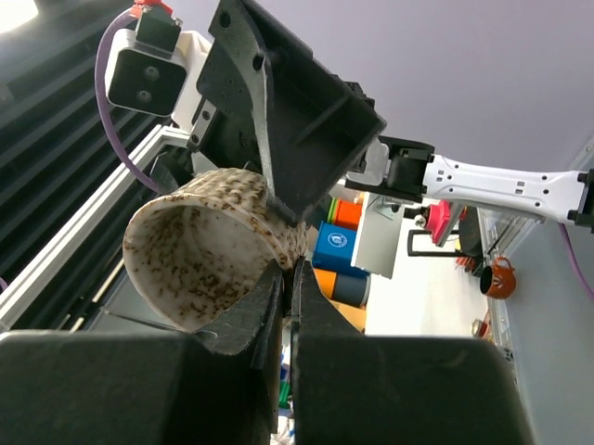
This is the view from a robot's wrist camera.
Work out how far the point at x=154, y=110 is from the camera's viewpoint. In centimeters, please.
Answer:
25.0 centimeters
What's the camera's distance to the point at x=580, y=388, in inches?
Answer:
22.5 inches
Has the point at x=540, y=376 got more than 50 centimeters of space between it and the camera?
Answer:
Yes
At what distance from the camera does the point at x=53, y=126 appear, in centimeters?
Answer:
262.1 centimeters
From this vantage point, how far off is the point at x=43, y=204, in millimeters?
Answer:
2714 millimeters
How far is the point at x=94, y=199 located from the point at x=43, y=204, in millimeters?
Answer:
2506 millimeters
